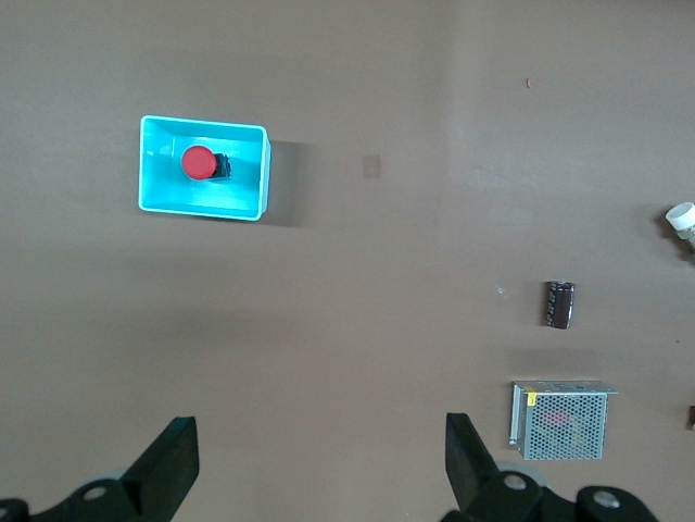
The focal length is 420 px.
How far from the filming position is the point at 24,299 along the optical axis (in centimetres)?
57.9

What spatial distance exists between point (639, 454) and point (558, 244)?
1.131 ft

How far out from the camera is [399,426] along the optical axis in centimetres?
61.2

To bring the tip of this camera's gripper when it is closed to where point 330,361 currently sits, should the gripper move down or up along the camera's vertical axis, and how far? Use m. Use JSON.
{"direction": "down", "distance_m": 0.073}

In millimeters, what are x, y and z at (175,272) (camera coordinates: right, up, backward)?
(-241, -9, -576)

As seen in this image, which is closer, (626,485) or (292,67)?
(292,67)

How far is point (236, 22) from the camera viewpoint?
20.94 inches

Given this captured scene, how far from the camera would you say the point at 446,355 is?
59.7 centimetres

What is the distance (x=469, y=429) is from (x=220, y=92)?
0.535m

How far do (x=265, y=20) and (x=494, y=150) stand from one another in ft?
1.118

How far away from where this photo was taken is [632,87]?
0.548 m

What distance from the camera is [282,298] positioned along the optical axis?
22.95 inches

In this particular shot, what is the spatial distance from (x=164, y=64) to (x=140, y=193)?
0.177 m

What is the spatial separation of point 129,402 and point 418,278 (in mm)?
450

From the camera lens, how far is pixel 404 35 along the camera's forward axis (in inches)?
21.10

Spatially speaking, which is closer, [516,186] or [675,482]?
[516,186]

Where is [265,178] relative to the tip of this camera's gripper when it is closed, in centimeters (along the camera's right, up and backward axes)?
(-9.6, 17.0, -35.8)

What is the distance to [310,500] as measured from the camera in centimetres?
62.7

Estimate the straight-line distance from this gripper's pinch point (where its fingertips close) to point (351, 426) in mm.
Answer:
479

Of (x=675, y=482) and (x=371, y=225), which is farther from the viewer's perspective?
(x=675, y=482)

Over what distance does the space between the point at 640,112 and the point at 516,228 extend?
220 millimetres

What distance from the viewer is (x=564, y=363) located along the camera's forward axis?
601 millimetres

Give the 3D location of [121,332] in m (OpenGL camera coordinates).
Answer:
(-0.323, -0.093, -0.587)

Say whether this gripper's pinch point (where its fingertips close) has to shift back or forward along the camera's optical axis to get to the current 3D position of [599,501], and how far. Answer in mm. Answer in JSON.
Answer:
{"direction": "back", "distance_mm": 69}

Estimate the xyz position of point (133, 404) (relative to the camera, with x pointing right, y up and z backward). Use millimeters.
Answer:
(-314, -199, -602)
